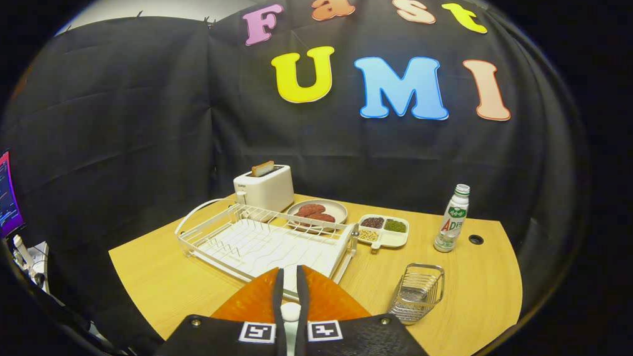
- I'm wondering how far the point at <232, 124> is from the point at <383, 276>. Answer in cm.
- 103.3 cm
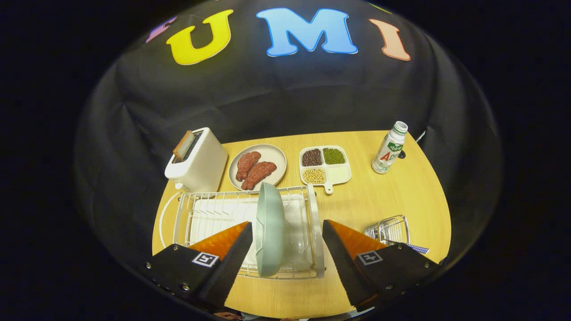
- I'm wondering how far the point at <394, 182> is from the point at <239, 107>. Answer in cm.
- 66.3 cm
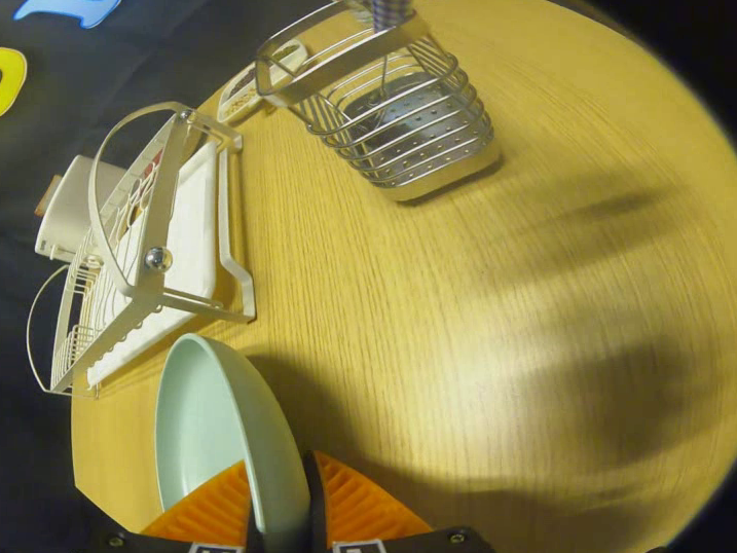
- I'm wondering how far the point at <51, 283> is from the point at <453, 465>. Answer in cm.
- 115.5 cm
